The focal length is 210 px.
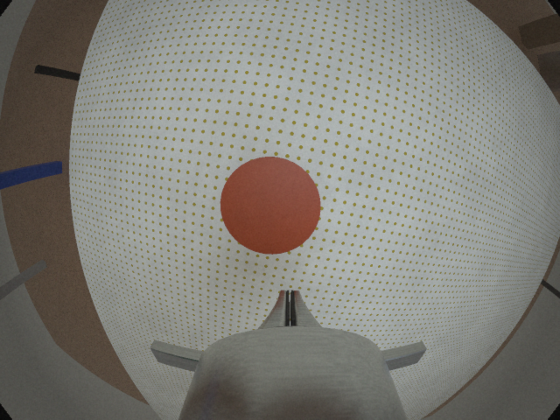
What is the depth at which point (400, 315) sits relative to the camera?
0.22 metres

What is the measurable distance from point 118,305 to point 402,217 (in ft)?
1.30

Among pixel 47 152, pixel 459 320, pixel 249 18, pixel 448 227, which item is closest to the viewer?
pixel 249 18

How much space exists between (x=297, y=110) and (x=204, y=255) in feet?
0.53

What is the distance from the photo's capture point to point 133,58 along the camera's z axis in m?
0.14

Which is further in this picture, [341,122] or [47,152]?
[47,152]

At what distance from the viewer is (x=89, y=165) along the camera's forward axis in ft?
0.58

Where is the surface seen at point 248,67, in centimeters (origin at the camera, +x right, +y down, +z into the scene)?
(-2.6, -12.1, 15.1)

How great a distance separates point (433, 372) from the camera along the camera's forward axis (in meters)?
0.27

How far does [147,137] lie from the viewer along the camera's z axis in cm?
16.9

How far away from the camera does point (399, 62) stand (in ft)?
0.46

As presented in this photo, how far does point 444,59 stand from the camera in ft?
0.44

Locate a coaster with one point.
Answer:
[270,205]

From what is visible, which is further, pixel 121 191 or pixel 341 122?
pixel 121 191

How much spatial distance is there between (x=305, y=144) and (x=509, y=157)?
0.929 feet

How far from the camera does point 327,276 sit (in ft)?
0.66

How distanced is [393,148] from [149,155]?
9.00 inches

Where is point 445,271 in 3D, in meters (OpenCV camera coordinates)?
(0.206, 0.076, 0.198)
